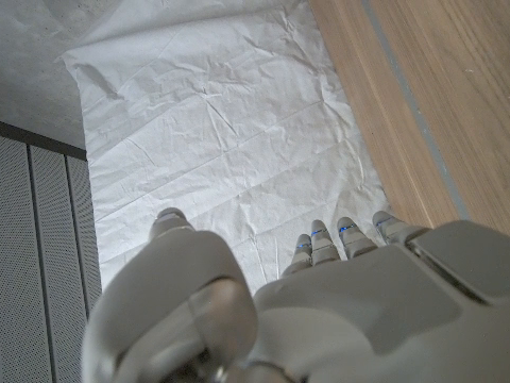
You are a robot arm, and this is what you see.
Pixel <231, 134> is 31.0 centimeters above the tabletop.
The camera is 15.6 centimeters above the tabletop.
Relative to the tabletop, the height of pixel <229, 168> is 34.4 centimeters.
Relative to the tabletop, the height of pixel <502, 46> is 0.0 centimeters.
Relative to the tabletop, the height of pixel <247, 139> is 27.1 centimeters.
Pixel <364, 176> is 2.8 centimeters above the tabletop.
